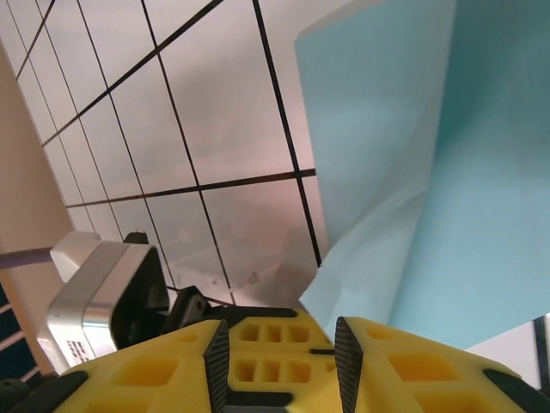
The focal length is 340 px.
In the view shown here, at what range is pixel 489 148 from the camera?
0.389ft

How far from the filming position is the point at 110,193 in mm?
388

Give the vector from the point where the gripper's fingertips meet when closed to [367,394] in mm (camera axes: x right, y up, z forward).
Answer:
(16, -2, -26)

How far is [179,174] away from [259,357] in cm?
16.6

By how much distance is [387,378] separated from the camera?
2.38 inches

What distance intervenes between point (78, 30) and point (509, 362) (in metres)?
0.40

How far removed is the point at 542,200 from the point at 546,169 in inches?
0.41

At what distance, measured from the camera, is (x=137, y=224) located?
36.2cm

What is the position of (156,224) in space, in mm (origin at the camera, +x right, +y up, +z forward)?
(-115, -13, 329)

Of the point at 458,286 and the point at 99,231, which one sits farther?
the point at 99,231

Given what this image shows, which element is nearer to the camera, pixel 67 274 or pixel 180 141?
pixel 67 274

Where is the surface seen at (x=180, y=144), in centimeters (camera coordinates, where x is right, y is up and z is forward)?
(-7.1, 4.9, 25.4)

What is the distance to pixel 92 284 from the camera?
0.12 meters

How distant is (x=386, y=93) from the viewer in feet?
0.45

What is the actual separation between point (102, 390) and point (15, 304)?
2.249 feet

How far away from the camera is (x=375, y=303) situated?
168 mm

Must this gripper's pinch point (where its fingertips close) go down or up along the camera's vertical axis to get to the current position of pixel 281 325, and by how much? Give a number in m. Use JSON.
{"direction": "down", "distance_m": 0.022}

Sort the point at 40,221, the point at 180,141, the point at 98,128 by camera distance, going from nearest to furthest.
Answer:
the point at 180,141, the point at 98,128, the point at 40,221

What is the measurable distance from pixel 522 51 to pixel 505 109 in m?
0.02

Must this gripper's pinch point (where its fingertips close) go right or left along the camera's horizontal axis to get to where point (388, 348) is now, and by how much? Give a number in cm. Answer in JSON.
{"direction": "right", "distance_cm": 2.2}

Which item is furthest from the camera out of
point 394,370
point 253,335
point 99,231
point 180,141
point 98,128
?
point 99,231

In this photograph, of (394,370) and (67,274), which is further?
(67,274)

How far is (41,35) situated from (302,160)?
0.38 m

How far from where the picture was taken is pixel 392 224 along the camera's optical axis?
0.15 m

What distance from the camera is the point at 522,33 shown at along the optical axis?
4.05 inches

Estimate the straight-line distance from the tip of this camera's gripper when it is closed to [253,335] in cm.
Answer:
8.2

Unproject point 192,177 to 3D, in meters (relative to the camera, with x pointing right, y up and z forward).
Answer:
(-0.062, 0.025, 0.257)
